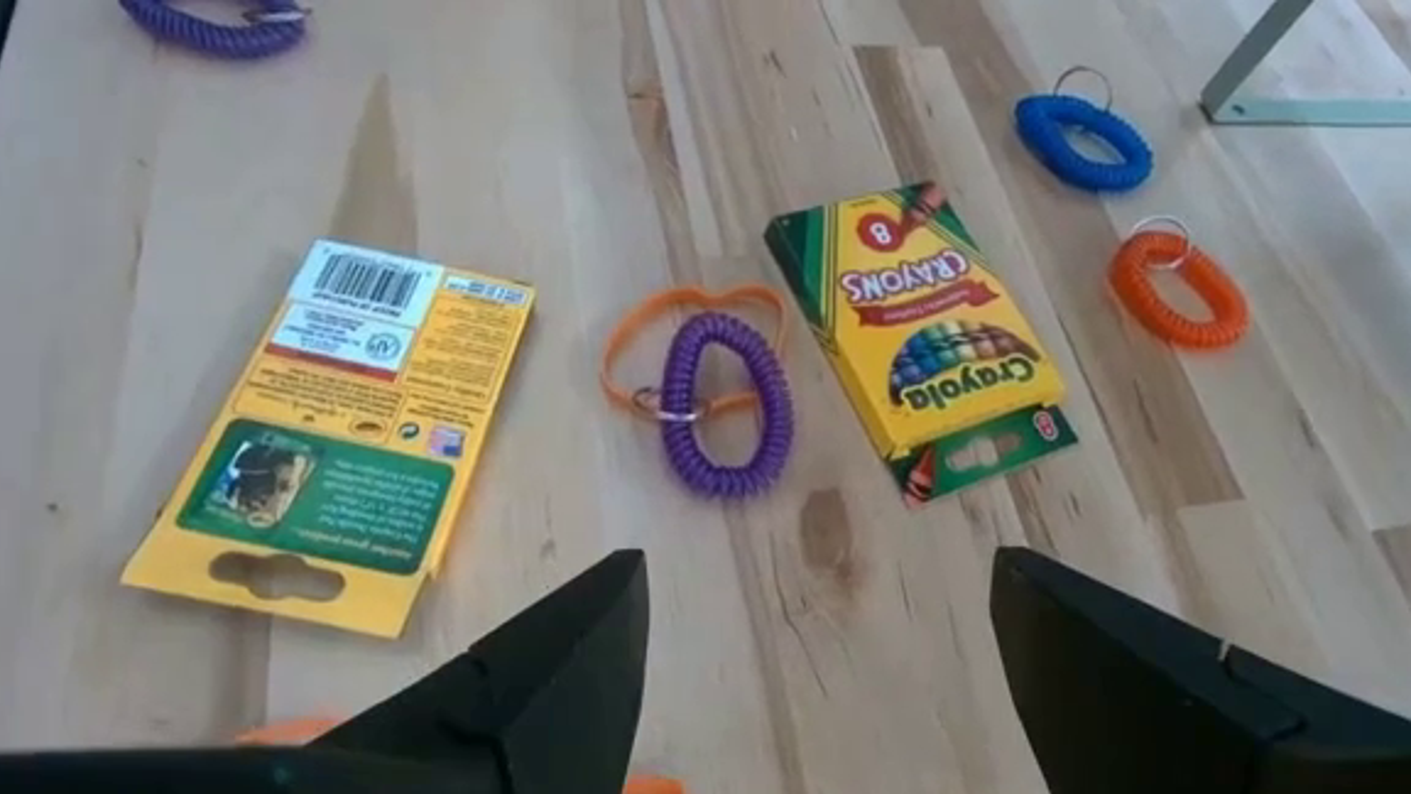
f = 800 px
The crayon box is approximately 72mm in width.
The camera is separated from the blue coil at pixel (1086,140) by 345mm.
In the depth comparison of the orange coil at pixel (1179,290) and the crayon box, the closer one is the crayon box.
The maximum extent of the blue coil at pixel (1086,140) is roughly 62mm.
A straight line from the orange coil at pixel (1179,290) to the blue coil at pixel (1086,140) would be 81mm long.
